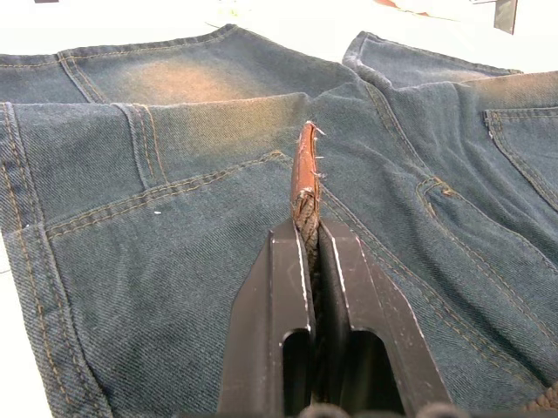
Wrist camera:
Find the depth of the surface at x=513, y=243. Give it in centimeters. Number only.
20.2

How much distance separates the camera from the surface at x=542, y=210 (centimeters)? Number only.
23.3

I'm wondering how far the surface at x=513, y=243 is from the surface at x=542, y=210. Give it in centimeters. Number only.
5.6

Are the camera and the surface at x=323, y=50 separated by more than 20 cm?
yes

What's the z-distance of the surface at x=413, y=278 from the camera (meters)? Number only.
0.181

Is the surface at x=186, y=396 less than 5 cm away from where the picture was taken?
no

